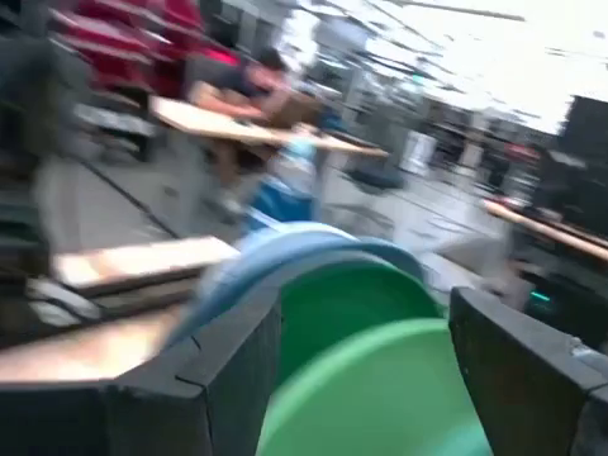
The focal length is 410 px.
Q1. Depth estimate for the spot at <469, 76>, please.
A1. 4.27 m.

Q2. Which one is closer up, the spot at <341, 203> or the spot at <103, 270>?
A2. The spot at <103, 270>.

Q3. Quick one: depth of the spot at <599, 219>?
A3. 2.28 m.

